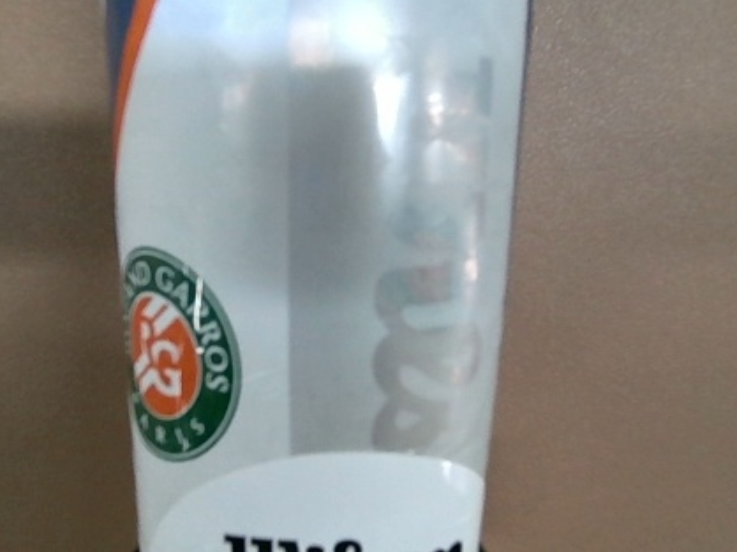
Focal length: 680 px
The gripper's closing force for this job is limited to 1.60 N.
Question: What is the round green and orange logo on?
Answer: The logo is on the left side of a clear plastic tube.

Question: How far does the camera sit from the point at (120, 34)? [inches]
Answer: The point at (120, 34) appears at a camera distance of 3.4 inches.

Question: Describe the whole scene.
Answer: A clear plastic tube fills the middle of the view against a plain brown surface. It has a round green and orange Roland Garros logo on its left side and a white label area with partly cut-off black lettering at the bottom. Blue and orange printing shows at the upper left edge.

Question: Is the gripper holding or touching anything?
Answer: It can't be told from this view, since only small dark bits show at the bottom edge and they may not be the gripper.

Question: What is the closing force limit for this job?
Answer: 1.60 N

